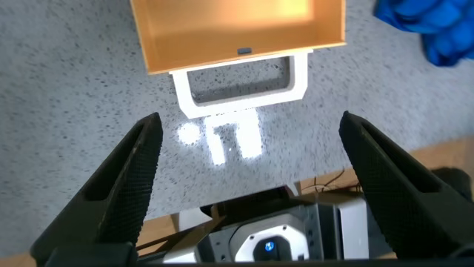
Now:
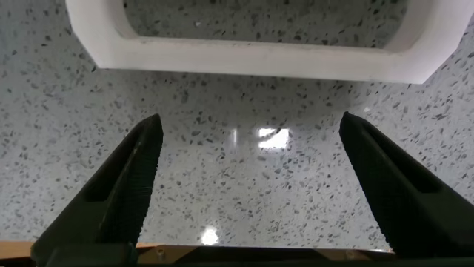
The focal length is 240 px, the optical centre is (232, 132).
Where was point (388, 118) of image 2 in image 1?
[301, 111]
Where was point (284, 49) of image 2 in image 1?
[253, 97]
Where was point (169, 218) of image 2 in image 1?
[214, 185]
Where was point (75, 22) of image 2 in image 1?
[181, 105]
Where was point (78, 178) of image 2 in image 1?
[166, 175]
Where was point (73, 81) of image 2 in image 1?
[164, 127]
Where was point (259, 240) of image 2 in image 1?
[261, 186]
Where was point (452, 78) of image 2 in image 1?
[319, 90]
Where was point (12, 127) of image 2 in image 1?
hidden
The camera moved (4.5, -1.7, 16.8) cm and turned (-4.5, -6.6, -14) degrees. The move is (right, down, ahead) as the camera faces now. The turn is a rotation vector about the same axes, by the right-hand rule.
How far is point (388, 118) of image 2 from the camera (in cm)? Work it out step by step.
Match in image 1: (301, 111)
Lens distortion: small
Without the rotation = (301, 111) rotated by (4.5, 6.6, 14) degrees = (338, 112)
Shift in x = 338 - 388 = -50 px
Pixels from centre = 338 - 232 = 106 px
Depth = (focal length * move right - pixels from centre * move ahead) / shift = (240 * 4.5 - 106 * 16.8) / (-50) = (1080 - 1780.8) / (-50) = -700.8 / (-50) = 14.0 cm
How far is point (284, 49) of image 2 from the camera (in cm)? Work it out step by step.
Match in image 1: (253, 97)
Lens distortion: small
Without the rotation = (253, 97) rotated by (4.5, 6.6, 14) degrees = (292, 87)
Shift in y = 87 - 49 = 38 px
Pixels from centre = 87 - 132 = -45 px
Depth = (focal length * move down - pixels from centre * move ahead) / shift = (240 * (-1.7) - (-45) * 16.8) / 38 = (-408 - (-756)) / 38 = 348 / 38 = 9.2 cm
